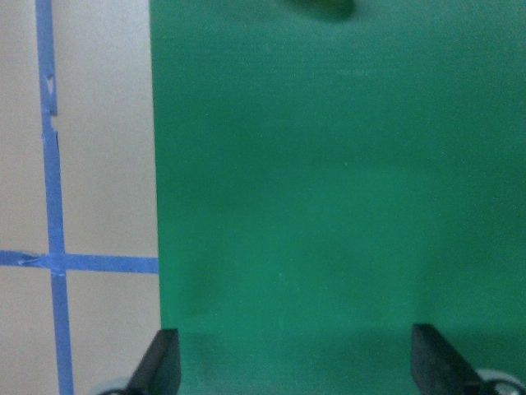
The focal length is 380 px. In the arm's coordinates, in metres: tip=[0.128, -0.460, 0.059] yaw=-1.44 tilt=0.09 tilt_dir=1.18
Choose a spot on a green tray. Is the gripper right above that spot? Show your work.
Green tray: pixel (340, 147)
Going straight down, the gripper lands at: (292, 335)
Offset right in the image ≈ 0.020 m
Offset up in the image ≈ 0.077 m
Image right, in the arm's axes = (cos(yaw), sin(yaw)) = (cos(-1.44), sin(-1.44)) = (0.130, -0.991)
Image up, in the arm's axes = (-sin(yaw), cos(yaw)) = (0.991, 0.130)
Move = offset right × image right + offset up × image up = 0.020 × (0.130, -0.991) + 0.077 × (0.991, 0.130) = (0.079, -0.010) m
New position = tip + move = (0.128, -0.460) + (0.079, -0.010) = (0.207, -0.470) m
Length of the move = √(0.079² + (-0.010)²) = 0.080 m
Lined up (within 0.02 m)? 0.080 ≥ 0.02, so no
